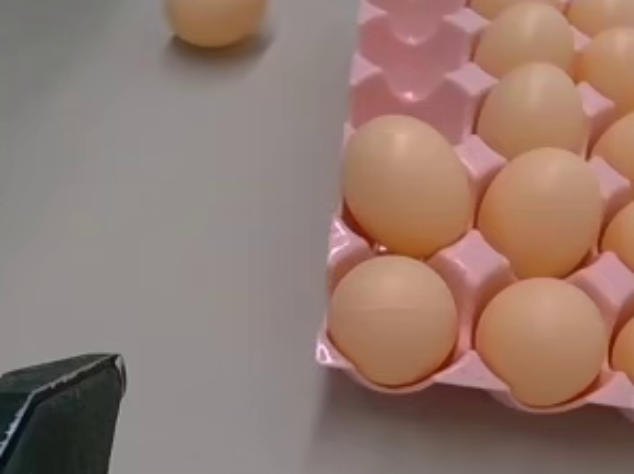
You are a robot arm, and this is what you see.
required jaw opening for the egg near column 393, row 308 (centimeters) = 3.6
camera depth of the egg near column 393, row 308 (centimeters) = 24.2
